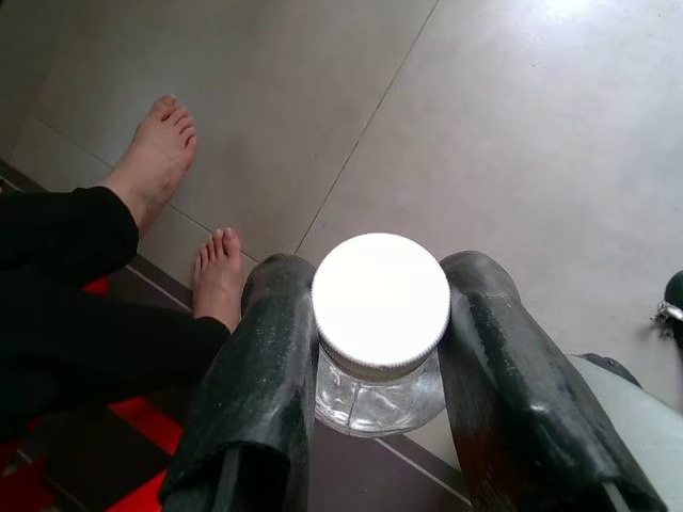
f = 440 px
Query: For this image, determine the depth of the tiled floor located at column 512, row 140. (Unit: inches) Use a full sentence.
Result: The estimated depth of the tiled floor located at column 512, row 140 from the camera is 23.8 inches.
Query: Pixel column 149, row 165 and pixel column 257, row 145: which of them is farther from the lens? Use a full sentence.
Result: Of pixel column 149, row 165 and pixel column 257, row 145, the one with the larger depth is pixel column 257, row 145.
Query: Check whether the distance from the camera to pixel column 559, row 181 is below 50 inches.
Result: Yep
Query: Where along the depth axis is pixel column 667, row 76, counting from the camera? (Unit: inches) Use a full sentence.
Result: The depth of pixel column 667, row 76 is 22.2 inches.
